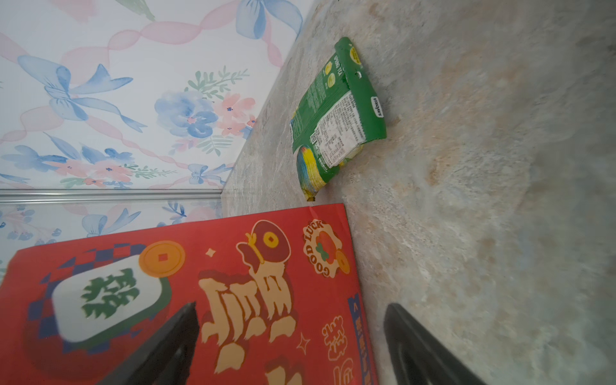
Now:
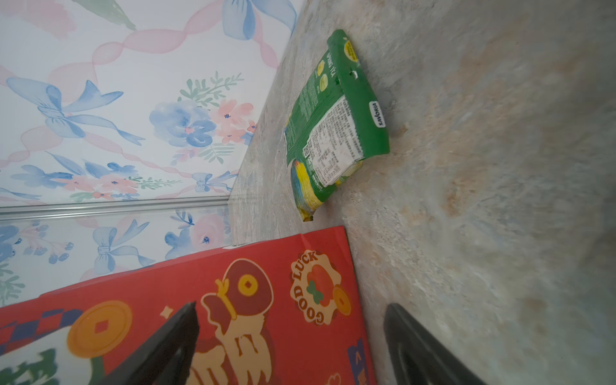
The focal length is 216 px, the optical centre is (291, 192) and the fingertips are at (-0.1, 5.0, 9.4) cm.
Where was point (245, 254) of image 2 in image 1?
[266, 217]
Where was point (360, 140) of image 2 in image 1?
[363, 126]
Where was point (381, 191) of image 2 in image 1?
[377, 171]
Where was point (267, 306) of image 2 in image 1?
[286, 257]
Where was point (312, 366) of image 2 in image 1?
[321, 306]
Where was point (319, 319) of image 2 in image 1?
[326, 272]
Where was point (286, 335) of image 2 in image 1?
[302, 280]
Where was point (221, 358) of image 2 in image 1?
[254, 290]
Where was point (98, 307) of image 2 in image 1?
[158, 244]
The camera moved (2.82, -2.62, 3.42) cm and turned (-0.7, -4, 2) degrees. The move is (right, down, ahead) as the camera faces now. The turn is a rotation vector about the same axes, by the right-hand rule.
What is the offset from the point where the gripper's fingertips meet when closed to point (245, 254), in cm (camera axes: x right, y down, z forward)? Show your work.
In image 1: (266, 217)
Lens distortion: small
With the camera's turn undone = (266, 217) rotated by (0.7, 4, -2) degrees = (282, 215)
Disparity in y = 215 - 254 = -39 px
Pixels from centre = 215 - 192 = 23 px
Depth = (focal length × move down - pixels from centre × move ahead) / disparity = (216 × (-2.62) - 23 × 3.42) / (-39) = (-565.92 - 78.66) / (-39) = -644.58 / (-39) = 16.5 cm
Right of the camera ≈ -3.5 cm
Down from the camera ≈ 4.4 cm
Offset = (right, down, depth) - fingertips = (-3.5, 4.4, 16.5) - (-0.1, 5.0, 9.4) = (-3.4, -0.6, 7.1) cm
Would the fingertips close on that exact spot? no
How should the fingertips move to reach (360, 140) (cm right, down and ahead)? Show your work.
In image 1: (363, 126)
Lens distortion: small, but non-square pixels can throw off triangulation
Depth ≈ 16.8 cm
Right of the camera ≈ 5.4 cm
Down from the camera ≈ -3.8 cm
Offset = (right, down, depth) - fingertips = (5.4, -3.8, 16.8) - (-0.1, 5.0, 9.4) = (5.5, -8.8, 7.4) cm
Would the fingertips close on that exact spot? no
